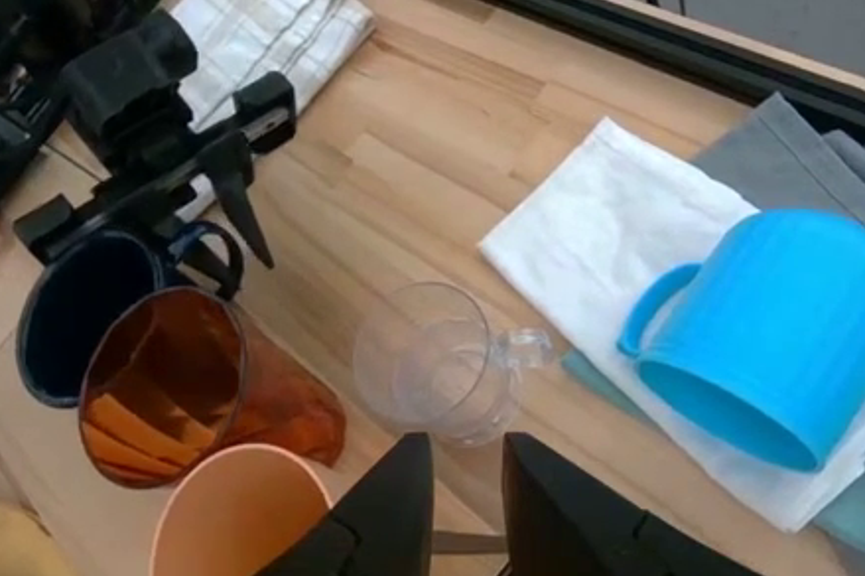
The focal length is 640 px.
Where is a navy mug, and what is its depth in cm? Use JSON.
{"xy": [111, 271], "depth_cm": 35.7}
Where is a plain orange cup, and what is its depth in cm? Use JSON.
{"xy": [255, 494], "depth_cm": 24.7}
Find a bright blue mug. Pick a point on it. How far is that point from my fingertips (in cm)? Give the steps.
Where the fingertips would meet: at (477, 456), depth: about 10.9 cm
Bright blue mug: at (763, 360), depth: about 24.0 cm
Ahead = object depth - fingertip depth = 24.0 - 10.9 = 13.1 cm
Right of the fingertips: about 12.2 cm
Down from the fingertips: about -1.4 cm
Distance = sqrt(ahead^2 + right^2 + down^2) = sqrt(13.1^2 + 12.2^2 + (-1.4)^2) = 18.0 cm
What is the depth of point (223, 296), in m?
0.43
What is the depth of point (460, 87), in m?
0.46
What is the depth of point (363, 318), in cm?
42.9
